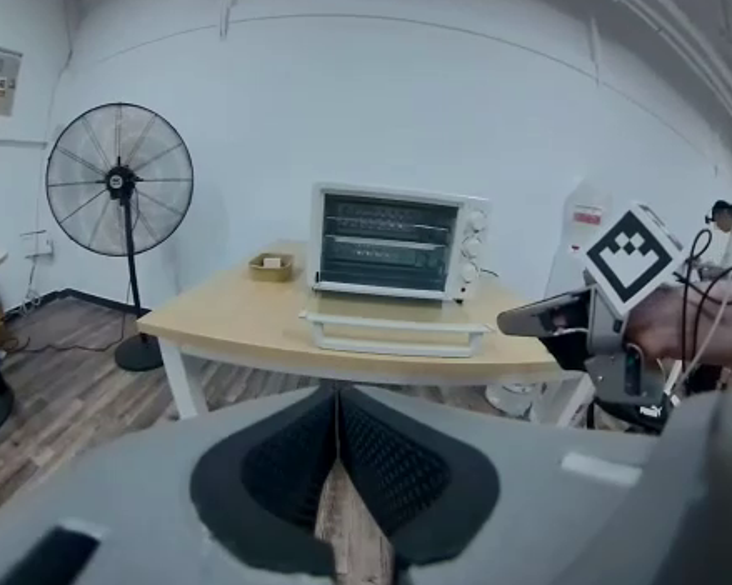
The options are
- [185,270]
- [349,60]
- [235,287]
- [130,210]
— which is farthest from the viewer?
[185,270]

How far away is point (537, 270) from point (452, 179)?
871 millimetres

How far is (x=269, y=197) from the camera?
1315 mm

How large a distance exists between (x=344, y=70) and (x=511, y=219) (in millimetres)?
1336

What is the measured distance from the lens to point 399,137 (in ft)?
4.120

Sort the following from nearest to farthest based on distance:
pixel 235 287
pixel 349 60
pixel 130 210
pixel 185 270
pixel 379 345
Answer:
pixel 379 345 < pixel 235 287 < pixel 130 210 < pixel 349 60 < pixel 185 270

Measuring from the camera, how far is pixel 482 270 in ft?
3.536

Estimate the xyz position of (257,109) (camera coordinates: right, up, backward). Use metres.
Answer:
(-0.607, 1.058, -1.141)

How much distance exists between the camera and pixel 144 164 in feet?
2.928

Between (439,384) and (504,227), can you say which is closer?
(439,384)

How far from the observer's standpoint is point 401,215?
1.904ft

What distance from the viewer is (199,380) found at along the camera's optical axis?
483 millimetres

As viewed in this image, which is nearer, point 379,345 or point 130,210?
point 379,345

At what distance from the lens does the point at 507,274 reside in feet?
5.141

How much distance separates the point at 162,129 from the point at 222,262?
85.7 centimetres

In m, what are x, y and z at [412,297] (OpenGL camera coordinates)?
(0.114, -0.013, -0.615)

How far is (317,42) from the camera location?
103.4 centimetres

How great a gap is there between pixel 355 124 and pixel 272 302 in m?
1.188

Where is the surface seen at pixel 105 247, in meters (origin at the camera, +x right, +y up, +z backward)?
(-1.316, 0.199, -0.876)

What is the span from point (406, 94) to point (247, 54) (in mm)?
996

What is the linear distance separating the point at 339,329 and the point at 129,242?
1.348 metres

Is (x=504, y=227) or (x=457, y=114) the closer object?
(x=457, y=114)

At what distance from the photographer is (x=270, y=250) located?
100.0 centimetres
